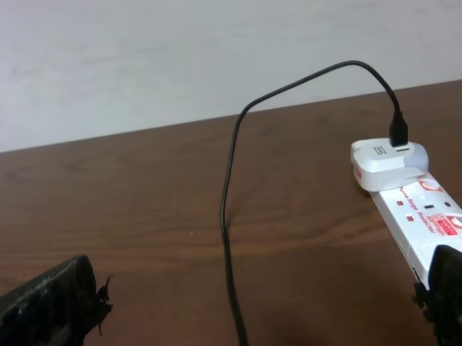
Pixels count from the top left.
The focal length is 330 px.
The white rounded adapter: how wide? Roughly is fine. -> 7 centimetres
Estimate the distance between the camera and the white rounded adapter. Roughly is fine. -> 32 centimetres
